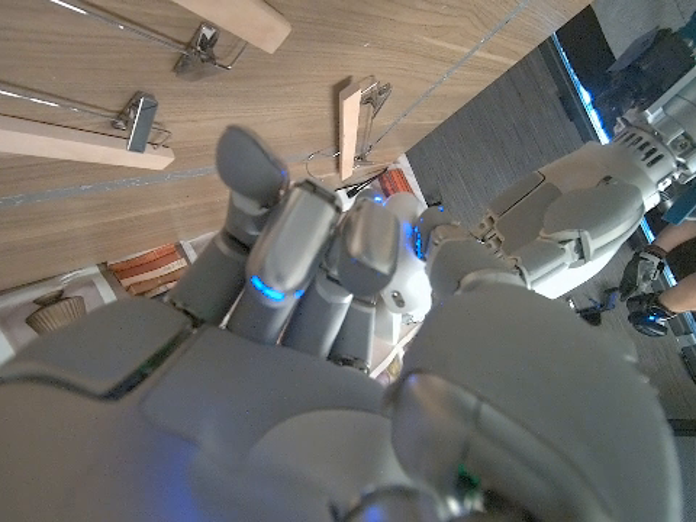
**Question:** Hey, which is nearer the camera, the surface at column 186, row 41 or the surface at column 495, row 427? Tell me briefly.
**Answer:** The surface at column 495, row 427, I think.

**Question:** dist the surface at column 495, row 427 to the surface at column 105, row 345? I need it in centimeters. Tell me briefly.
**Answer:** About 7 cm.

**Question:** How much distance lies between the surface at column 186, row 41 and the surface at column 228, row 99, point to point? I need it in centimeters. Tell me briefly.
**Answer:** Approximately 9 cm.

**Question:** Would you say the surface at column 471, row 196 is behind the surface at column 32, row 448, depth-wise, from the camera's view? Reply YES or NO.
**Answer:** YES

